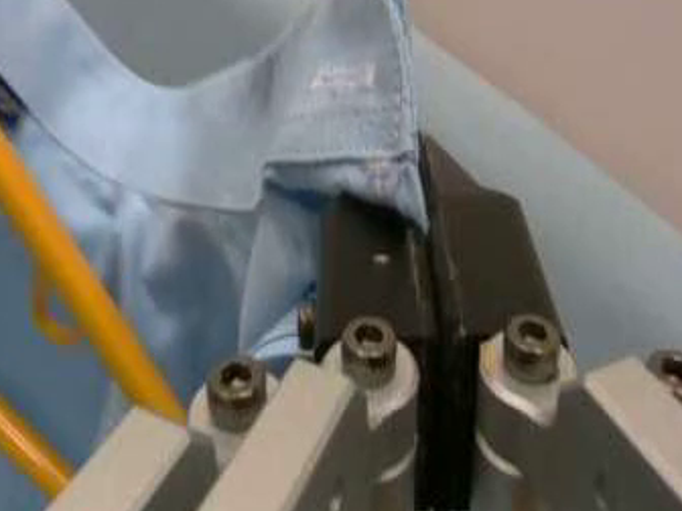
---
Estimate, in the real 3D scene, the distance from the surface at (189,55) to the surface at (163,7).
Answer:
about 3.8 centimetres
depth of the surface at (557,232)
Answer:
about 50.9 centimetres
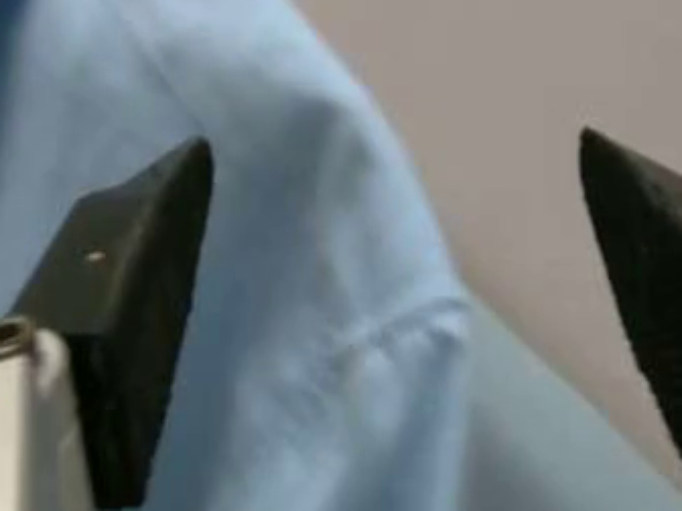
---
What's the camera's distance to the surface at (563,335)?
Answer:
about 66.0 centimetres
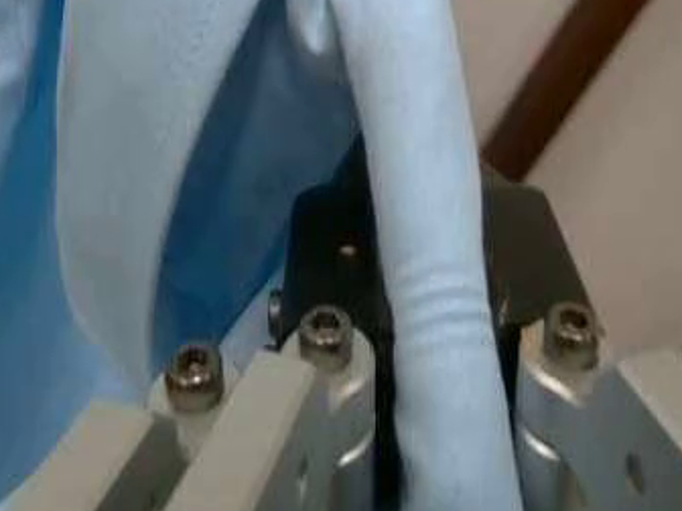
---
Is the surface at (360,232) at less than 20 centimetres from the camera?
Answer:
yes
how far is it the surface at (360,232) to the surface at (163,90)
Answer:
about 4.0 centimetres
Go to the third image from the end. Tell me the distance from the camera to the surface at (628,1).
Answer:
about 53.0 centimetres
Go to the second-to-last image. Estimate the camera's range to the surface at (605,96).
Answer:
about 58.6 centimetres
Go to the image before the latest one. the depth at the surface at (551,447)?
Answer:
about 61.9 centimetres
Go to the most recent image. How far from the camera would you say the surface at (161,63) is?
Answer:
about 11.7 centimetres
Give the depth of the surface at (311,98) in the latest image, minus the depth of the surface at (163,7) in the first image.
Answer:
-42.7 centimetres
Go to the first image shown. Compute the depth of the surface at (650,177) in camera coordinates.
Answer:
about 56.0 centimetres
